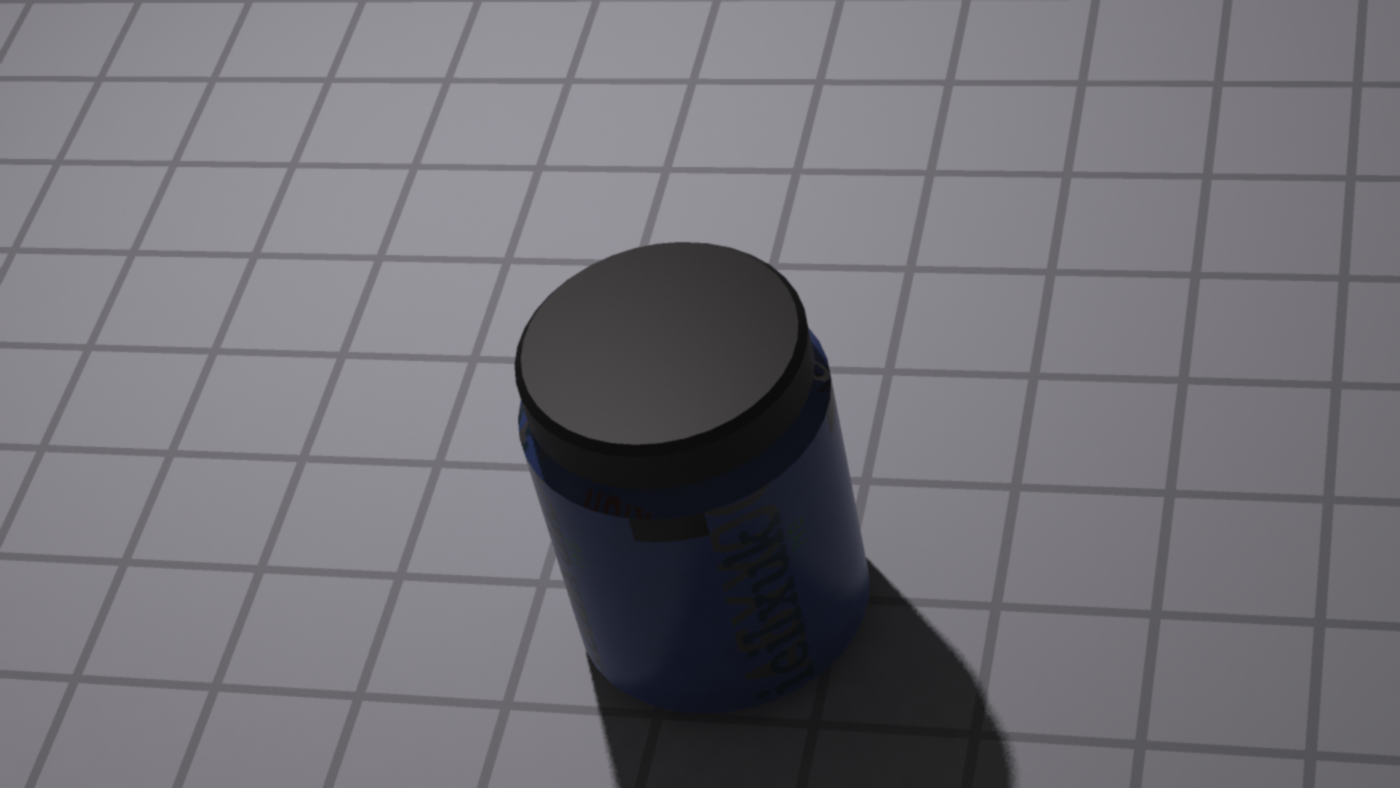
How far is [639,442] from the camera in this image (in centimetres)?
64.5

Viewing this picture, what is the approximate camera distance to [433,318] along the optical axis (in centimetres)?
83.0

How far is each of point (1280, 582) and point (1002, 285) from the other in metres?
0.131

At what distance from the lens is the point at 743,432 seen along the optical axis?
2.121 ft

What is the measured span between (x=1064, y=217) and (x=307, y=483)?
0.225 m

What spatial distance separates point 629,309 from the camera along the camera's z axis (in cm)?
67.5

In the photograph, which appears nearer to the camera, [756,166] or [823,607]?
[823,607]

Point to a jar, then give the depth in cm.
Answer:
(693, 476), 65.0 cm

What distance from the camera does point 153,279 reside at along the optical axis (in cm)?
86.2

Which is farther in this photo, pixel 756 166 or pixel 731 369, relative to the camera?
pixel 756 166

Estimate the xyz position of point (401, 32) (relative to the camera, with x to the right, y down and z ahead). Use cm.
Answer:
(-9.6, -11.6, 92.4)

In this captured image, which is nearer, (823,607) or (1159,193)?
(823,607)

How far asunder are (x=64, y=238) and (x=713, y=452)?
0.314 meters

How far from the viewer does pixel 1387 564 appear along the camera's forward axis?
71.2cm

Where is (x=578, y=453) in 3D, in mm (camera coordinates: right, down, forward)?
(-27, 13, 652)

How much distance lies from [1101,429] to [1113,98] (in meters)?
0.132

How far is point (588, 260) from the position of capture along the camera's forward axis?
0.836m

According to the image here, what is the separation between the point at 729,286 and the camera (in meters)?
0.674
